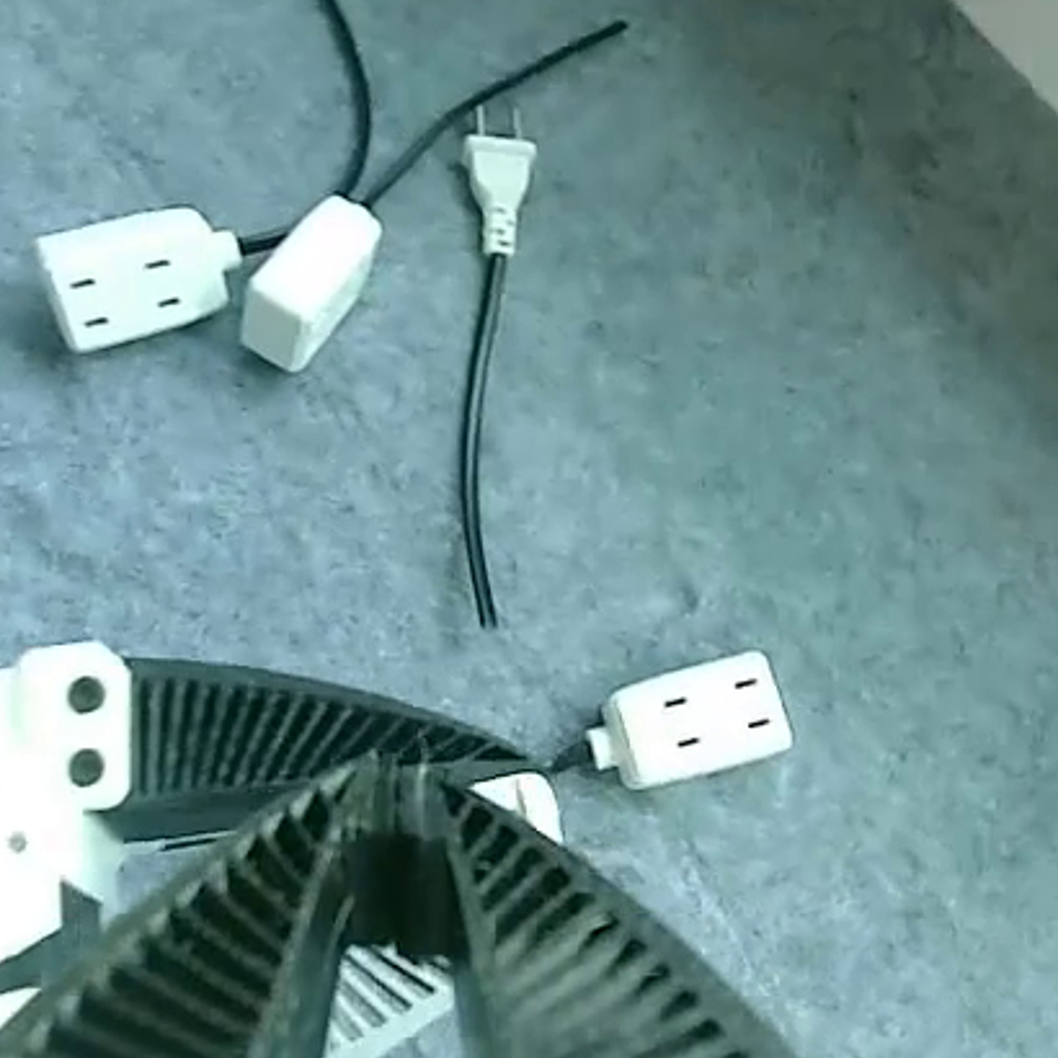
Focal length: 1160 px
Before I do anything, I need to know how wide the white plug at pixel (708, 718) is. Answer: 2.9 cm
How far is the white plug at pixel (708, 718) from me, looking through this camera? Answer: 33.2 cm
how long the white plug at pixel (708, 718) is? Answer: 5.6 cm
